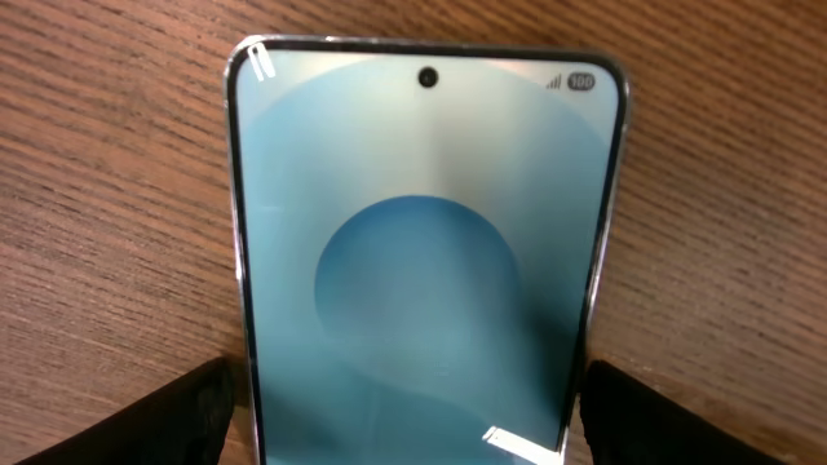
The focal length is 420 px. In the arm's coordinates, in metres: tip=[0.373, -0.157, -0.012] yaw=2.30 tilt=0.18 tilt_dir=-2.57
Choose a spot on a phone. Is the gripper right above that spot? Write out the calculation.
Phone: at (423, 153)
Spot straight below the gripper: (409, 381)
Error right in the picture ≈ 0.003 m
Error up in the picture ≈ 0.051 m
Picture right, in the arm's axes = (cos(yaw), sin(yaw)) = (cos(2.30), sin(2.30)) = (-0.666, 0.746)
Picture up, in the arm's axes = (-sin(yaw), cos(yaw)) = (-0.746, -0.666)
Move = error right × picture right + error up × picture up = 0.003 × (-0.666, 0.746) + 0.051 × (-0.746, -0.666) = (-0.040, -0.032) m
Target = tip + move = (0.373, -0.157) + (-0.040, -0.032) = (0.333, -0.189) m
Length of the move = √((-0.040)² + (-0.032)²) = 0.051 m
Lined up (within 0.02 m)? 0.051 ≥ 0.02, so no
